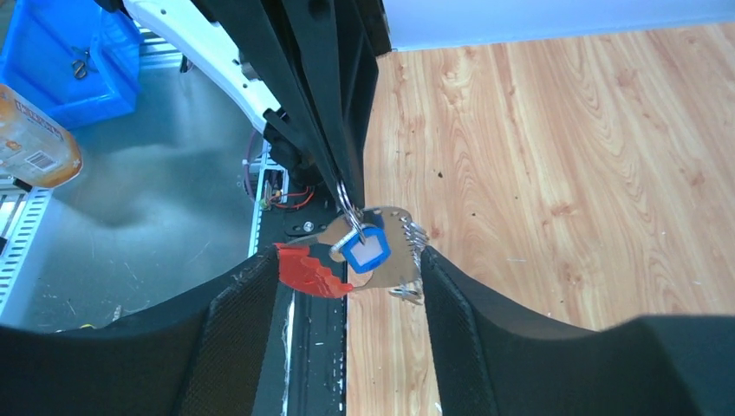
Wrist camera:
[request] Is the blue-headed key @ (364, 249) less than 30 cm from the camera? True or false?
[reply] True.
[request] The surface at (53, 176) vs the surface at (492, 356): is the first one farther from the camera? True or false?
[reply] True.
[request] Is the surface at (252, 328) more remote from the camera than the surface at (191, 210)? True or false?
[reply] False.
